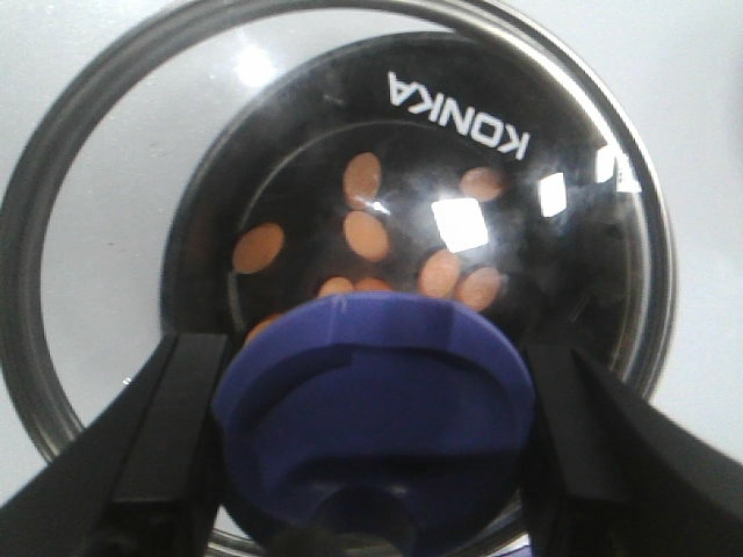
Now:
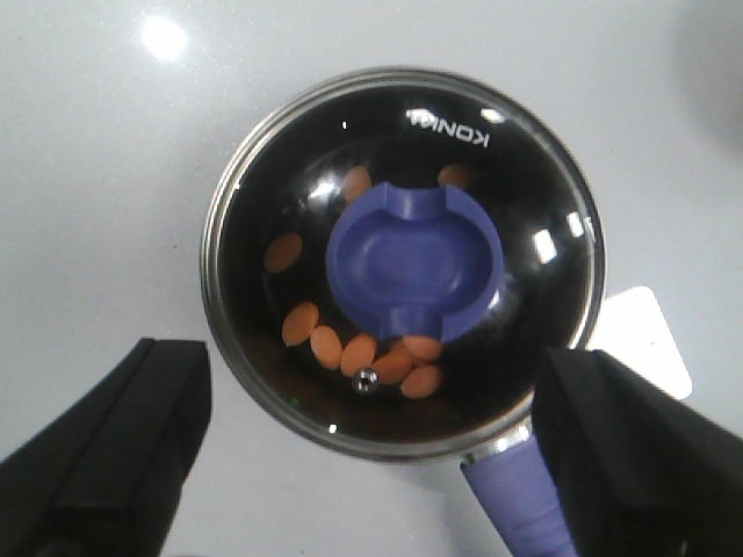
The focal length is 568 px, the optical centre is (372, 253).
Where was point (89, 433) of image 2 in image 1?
on the gripper
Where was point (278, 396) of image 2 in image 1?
hidden
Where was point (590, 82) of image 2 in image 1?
[637, 107]
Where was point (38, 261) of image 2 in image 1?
out of view
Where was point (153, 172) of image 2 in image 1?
[91, 141]
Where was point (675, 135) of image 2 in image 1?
[718, 182]
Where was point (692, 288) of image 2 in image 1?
[710, 356]
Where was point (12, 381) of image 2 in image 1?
out of view
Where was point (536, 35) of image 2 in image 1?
[586, 41]
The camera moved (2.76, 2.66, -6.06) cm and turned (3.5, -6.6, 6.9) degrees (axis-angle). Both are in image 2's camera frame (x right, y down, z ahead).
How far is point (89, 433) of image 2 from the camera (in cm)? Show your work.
Same point in image 1: it moves with the camera, so can't triangulate
Estimated depth ≈ 8.0 cm
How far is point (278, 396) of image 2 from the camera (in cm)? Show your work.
Same point in image 1: hidden, so can't triangulate
Estimated depth ≈ 24.2 cm
